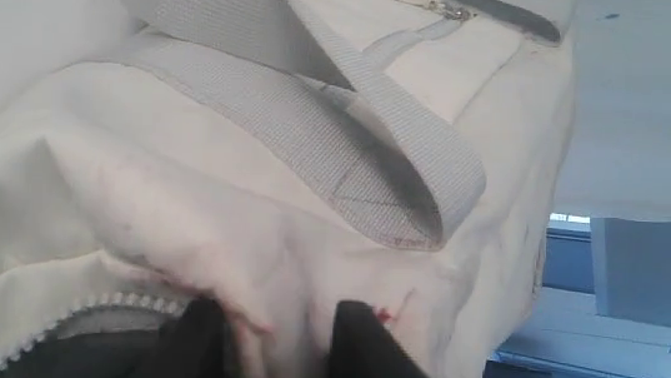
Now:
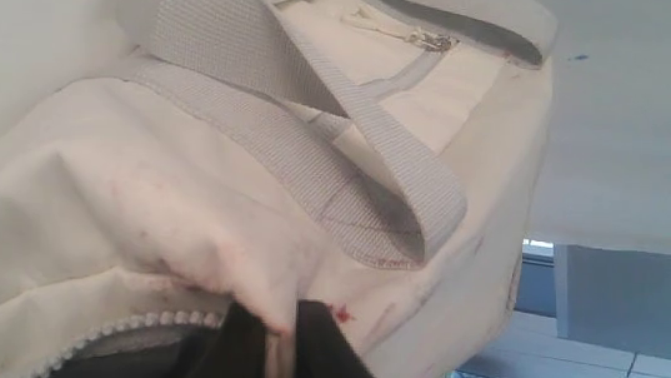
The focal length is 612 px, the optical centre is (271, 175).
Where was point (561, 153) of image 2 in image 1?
[590, 121]
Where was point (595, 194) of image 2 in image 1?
[628, 164]
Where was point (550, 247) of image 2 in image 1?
[586, 221]
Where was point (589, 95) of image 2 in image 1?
[618, 58]
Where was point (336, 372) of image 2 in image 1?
on the gripper
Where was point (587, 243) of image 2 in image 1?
[621, 216]
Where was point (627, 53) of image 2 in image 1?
[659, 9]
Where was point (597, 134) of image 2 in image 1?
[629, 99]
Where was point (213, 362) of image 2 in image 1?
on the gripper
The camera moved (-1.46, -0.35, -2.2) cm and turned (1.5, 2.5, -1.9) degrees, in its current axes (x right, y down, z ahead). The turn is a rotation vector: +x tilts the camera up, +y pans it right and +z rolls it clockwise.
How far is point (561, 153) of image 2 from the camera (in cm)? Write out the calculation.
In image 1: (590, 121)
Lens distortion: small
With the camera's turn undone = (590, 121) rotated by (-1.5, -2.5, 1.9) degrees = (558, 148)
Disparity in y = 148 − 153 = -5 px, too small to triangulate
Estimated depth ≈ 65.6 cm
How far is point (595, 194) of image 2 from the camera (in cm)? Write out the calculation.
In image 1: (628, 164)
Lens distortion: small
With the camera's turn undone = (628, 164) rotated by (-1.5, -2.5, 1.9) degrees = (593, 191)
Disparity in y = 191 − 194 = -3 px, too small to triangulate
Estimated depth ≈ 69.9 cm
